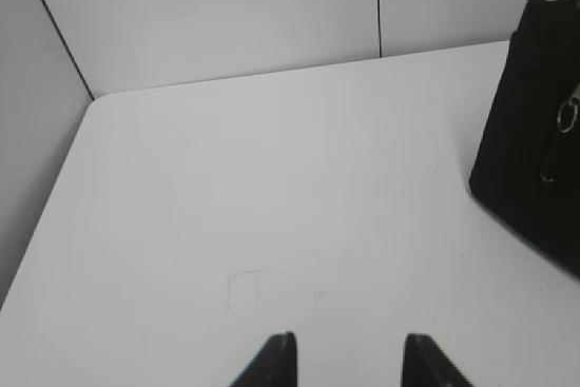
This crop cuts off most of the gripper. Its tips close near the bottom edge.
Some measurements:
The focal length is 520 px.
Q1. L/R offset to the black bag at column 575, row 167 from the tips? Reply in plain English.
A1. Looks like 16.7 cm to the right.

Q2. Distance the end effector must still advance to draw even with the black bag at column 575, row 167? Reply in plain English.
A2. 27.2 cm in the pointing direction.

